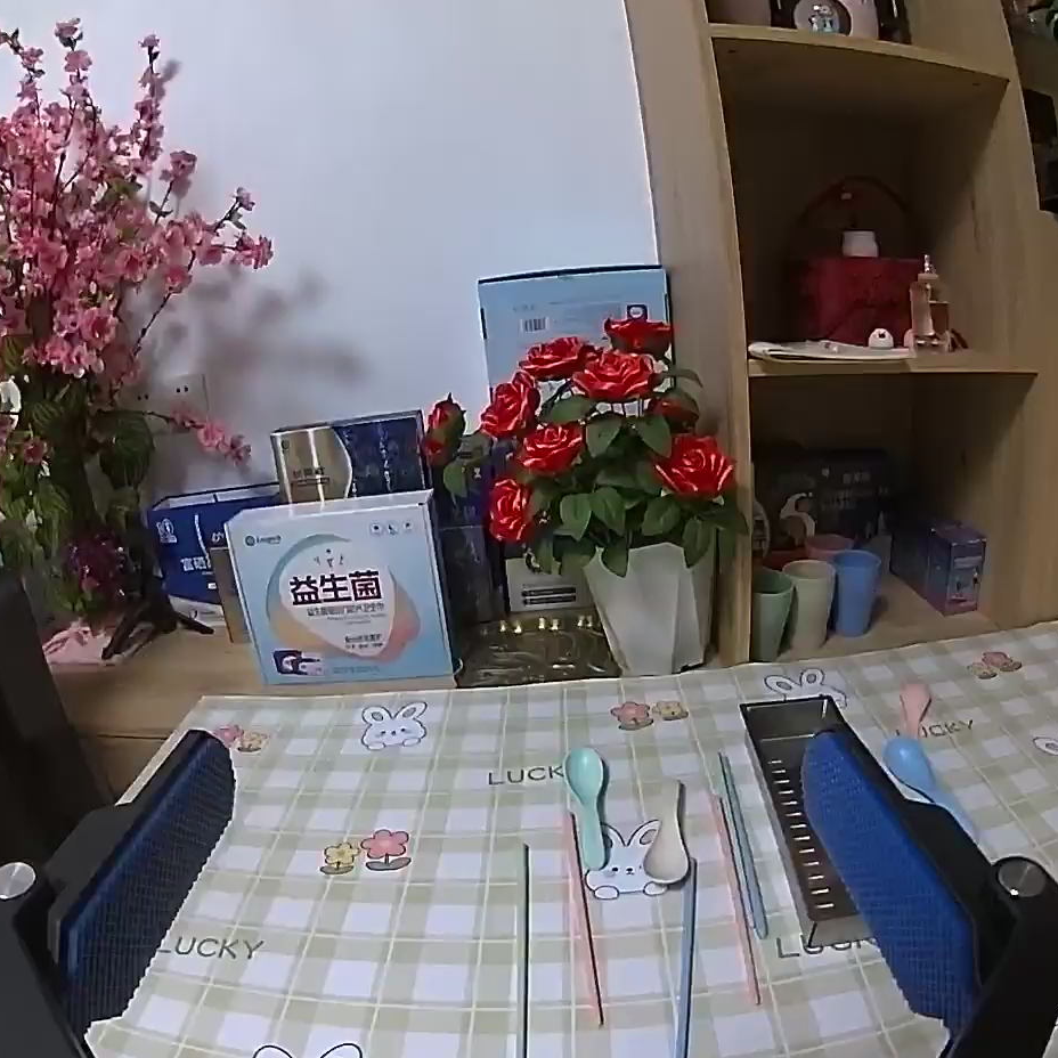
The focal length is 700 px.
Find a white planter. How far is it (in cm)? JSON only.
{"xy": [652, 608], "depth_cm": 79.6}
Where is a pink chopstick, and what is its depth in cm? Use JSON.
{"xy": [722, 829], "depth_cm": 53.4}
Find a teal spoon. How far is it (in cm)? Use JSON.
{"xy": [583, 762], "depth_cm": 62.8}
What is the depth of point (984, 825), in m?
0.458
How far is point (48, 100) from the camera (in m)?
0.939
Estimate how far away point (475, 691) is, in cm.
81.2
